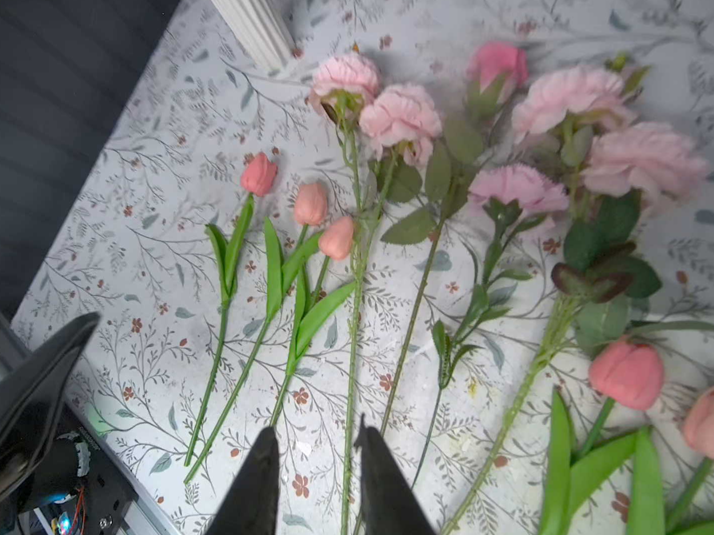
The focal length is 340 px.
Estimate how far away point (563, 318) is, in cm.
25.6
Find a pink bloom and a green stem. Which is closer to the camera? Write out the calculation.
Pink bloom: pixel (402, 117), depth ≈ 31.2 cm
Green stem: pixel (265, 326), depth ≈ 36.6 cm
Comparison: 31.2 < 36.6
Closer to the camera: pink bloom
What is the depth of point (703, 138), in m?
0.27
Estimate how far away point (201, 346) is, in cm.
39.7
